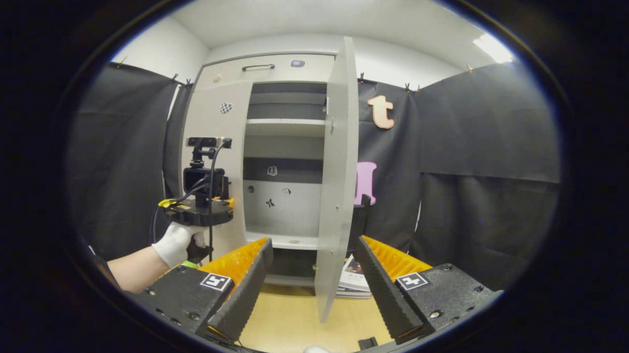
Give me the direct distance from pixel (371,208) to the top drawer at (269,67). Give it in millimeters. 1065mm
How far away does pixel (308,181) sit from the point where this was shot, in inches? 31.8in
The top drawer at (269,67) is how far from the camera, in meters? 0.436m
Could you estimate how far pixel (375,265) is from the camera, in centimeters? 9.6cm
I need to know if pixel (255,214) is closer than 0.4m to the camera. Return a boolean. False
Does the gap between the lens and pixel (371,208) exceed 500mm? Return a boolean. True
